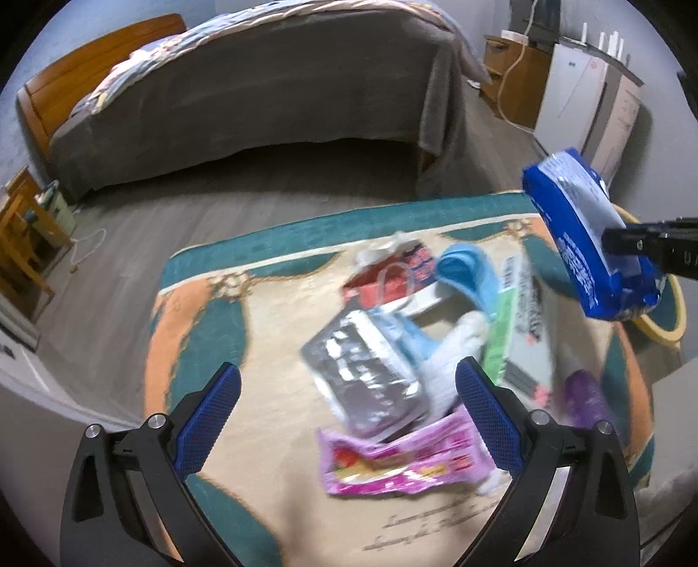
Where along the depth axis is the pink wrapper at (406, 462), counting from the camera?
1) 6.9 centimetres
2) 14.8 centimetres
2
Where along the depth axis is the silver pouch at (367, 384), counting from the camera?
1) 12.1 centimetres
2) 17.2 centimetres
2
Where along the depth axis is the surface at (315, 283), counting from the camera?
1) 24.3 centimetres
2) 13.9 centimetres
1
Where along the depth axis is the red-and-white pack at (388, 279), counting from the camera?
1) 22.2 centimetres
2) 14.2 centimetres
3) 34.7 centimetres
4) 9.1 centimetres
1
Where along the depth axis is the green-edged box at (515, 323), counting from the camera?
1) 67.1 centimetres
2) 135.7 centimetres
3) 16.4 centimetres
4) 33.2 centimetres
3
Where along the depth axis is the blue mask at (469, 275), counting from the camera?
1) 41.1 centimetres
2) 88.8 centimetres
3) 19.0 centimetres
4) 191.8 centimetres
3
